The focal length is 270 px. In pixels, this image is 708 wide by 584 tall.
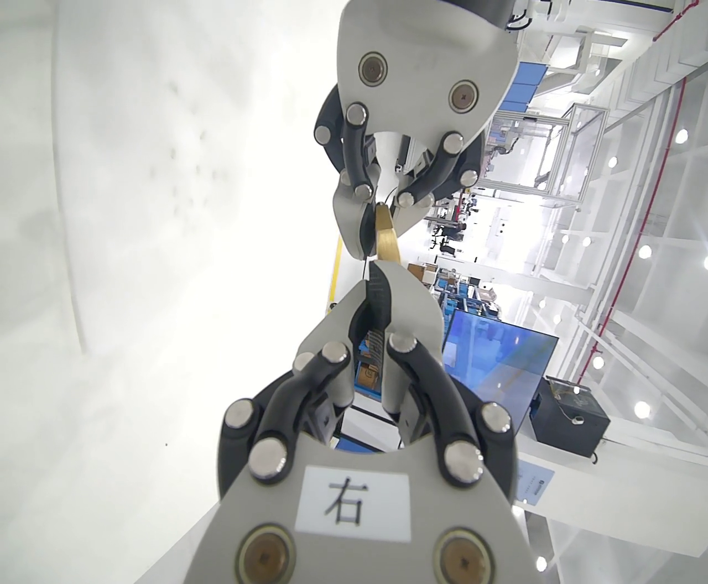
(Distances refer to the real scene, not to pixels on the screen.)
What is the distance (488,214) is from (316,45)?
25.659 feet

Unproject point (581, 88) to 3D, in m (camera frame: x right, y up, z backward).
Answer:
(5.583, 4.633, -5.933)

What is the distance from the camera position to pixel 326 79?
0.356 meters

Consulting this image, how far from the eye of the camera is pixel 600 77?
5.638 meters

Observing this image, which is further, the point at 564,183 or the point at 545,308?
the point at 545,308

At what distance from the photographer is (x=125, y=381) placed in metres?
0.220

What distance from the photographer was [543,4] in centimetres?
269.7

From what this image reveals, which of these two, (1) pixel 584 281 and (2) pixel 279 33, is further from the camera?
(1) pixel 584 281

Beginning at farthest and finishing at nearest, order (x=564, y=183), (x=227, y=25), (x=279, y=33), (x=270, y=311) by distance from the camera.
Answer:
(x=564, y=183), (x=270, y=311), (x=279, y=33), (x=227, y=25)

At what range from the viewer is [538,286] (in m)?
5.998

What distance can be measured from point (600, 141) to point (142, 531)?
3812 mm

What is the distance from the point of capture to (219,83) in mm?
226

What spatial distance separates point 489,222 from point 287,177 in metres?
7.846

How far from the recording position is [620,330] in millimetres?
4970

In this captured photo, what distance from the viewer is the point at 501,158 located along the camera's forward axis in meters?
3.029

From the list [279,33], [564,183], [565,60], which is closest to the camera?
[279,33]

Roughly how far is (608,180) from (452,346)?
685.0 cm

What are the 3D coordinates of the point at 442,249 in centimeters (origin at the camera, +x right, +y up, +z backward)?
(252.1, 80.4, -746.6)

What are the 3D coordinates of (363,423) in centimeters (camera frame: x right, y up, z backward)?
(13.0, -197.0, -348.4)

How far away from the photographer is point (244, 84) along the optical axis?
0.814 ft

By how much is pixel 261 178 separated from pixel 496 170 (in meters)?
3.493

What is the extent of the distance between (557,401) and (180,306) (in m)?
3.650

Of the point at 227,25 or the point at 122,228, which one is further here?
the point at 227,25
